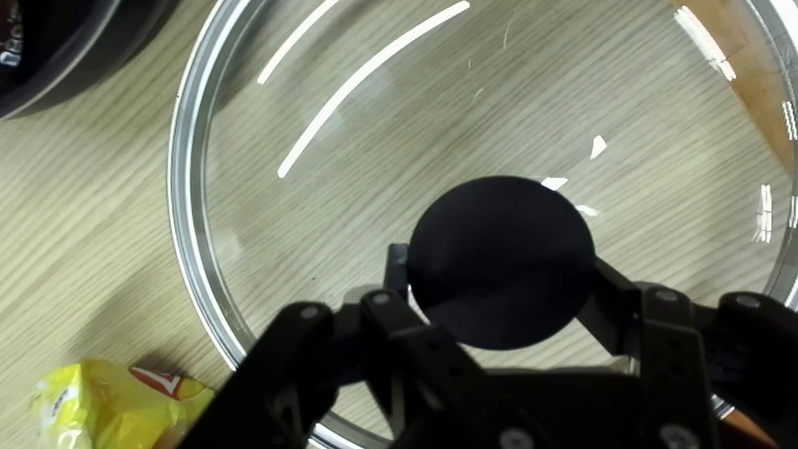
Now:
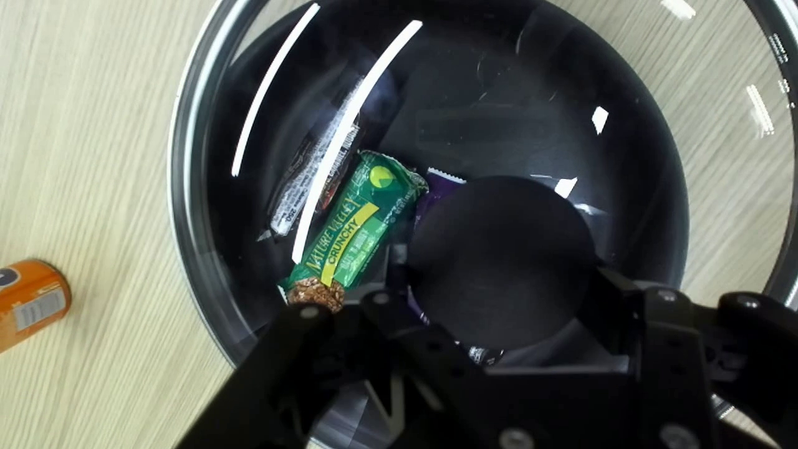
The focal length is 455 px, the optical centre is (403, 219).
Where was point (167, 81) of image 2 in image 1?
out of view
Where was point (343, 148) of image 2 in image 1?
out of view
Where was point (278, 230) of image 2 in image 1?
out of view
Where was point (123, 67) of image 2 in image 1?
out of view
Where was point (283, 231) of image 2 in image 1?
out of view
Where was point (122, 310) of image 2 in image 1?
out of view
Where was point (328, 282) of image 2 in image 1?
out of view
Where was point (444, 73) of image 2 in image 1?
out of view
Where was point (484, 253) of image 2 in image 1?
moved
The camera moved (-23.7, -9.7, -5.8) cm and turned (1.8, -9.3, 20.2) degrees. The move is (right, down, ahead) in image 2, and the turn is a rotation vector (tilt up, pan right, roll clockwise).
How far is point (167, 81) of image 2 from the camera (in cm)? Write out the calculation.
In image 1: out of view, so can't triangulate
Depth by eye ≈ 31.4 cm
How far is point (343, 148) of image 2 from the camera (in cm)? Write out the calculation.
In image 1: out of view, so can't triangulate
Depth by eye ≈ 28.0 cm
